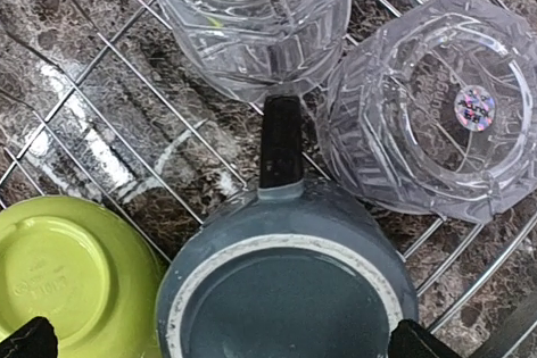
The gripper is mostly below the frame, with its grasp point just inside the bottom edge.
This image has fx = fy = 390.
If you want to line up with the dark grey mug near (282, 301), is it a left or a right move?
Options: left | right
right
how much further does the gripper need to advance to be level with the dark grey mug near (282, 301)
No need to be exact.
13 millimeters
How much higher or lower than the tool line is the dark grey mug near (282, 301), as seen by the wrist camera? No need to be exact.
4 millimeters up
